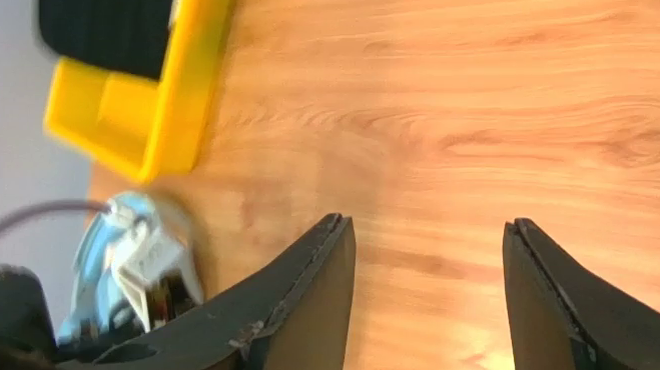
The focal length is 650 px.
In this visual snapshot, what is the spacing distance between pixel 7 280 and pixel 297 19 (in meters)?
0.336

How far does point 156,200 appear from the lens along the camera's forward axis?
719 mm

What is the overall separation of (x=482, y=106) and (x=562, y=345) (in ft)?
1.370

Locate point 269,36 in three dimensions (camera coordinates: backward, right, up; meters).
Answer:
(-0.656, -0.057, 0.149)

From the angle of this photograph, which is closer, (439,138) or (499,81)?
(499,81)

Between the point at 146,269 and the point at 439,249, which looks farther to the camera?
the point at 146,269

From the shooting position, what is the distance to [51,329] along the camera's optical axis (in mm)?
432

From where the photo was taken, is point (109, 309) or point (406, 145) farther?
point (109, 309)

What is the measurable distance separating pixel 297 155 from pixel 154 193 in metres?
0.240

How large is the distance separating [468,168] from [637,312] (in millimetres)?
406

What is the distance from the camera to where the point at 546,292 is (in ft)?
0.298

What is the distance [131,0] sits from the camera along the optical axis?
0.725 metres

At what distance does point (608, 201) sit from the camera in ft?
1.323

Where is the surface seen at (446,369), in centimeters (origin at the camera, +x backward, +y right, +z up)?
(-48.7, 8.9, -13.9)

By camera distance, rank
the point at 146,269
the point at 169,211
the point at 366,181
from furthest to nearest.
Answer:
the point at 169,211 → the point at 146,269 → the point at 366,181

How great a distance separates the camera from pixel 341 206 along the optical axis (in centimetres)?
57.3

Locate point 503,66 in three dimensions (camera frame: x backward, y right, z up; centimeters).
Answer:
(-46.4, 13.0, 8.8)

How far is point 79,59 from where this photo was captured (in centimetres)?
78.4

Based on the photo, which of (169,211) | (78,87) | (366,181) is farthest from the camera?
(78,87)

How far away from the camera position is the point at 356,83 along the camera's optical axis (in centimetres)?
56.9

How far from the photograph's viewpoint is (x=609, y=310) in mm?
83

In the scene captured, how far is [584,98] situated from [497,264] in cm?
13.4

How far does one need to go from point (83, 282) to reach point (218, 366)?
2.496ft
